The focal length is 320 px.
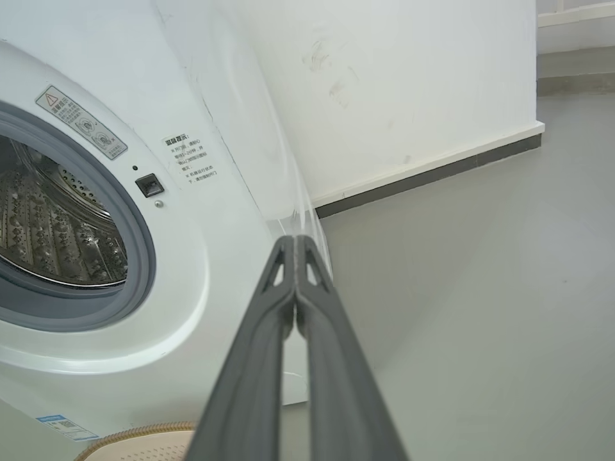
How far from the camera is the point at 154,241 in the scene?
37.2cm

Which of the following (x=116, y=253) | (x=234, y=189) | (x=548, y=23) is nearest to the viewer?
(x=234, y=189)

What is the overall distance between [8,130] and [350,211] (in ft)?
2.866

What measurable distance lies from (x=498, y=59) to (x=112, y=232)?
3.482ft

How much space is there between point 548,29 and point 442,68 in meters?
0.836

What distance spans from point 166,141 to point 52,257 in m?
0.571

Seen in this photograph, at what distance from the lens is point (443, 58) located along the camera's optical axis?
80.8cm

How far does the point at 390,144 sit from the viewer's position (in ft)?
3.055

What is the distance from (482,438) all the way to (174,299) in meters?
0.487

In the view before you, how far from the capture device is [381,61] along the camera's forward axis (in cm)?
80.7

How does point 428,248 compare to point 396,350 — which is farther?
point 428,248

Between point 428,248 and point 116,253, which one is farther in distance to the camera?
point 428,248

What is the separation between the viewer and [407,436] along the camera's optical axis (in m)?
0.500

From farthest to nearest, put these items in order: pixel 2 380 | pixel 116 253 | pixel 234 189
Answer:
pixel 116 253, pixel 2 380, pixel 234 189

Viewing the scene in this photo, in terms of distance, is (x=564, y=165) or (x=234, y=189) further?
(x=564, y=165)

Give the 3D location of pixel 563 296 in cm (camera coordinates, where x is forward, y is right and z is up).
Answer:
(59.0, 46.7, -12.1)

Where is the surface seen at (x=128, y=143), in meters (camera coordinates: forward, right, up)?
(0.301, -0.177, 0.086)

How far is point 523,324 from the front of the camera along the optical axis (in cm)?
57.6

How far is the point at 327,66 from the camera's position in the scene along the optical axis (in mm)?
808

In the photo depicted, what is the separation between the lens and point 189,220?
1.156ft

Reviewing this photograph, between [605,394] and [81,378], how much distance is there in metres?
0.800

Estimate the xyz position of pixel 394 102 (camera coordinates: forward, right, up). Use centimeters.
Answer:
(86.5, 23.6, 34.7)

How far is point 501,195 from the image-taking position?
0.854 m
